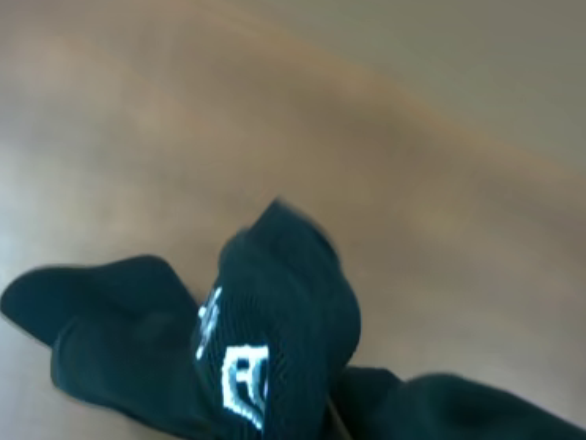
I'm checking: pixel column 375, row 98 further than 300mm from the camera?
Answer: yep
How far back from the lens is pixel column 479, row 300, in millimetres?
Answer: 598mm
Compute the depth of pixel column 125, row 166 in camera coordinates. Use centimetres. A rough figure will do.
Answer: 51cm
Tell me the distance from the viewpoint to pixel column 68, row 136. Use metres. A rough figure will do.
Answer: 0.50m
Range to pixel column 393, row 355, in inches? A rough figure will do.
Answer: 21in
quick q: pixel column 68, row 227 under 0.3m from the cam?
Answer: nope
